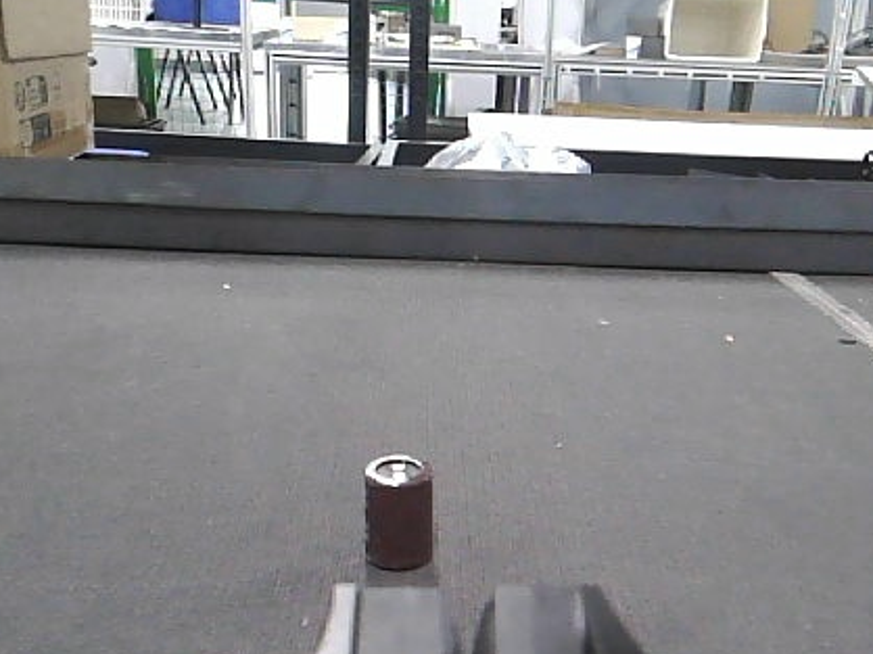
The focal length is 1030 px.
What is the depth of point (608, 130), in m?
2.260
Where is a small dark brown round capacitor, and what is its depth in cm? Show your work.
Location: (402, 512)
Opposite edges: (398, 454), (398, 571)
Size in pixels = 571 - 454 = 117 px
Actual size: about 5.0 cm
Depth = focal length * actual size / size in pixels = 1030 * 5.0 / 117 = 44.0 cm
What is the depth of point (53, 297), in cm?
77.9
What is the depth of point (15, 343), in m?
0.685
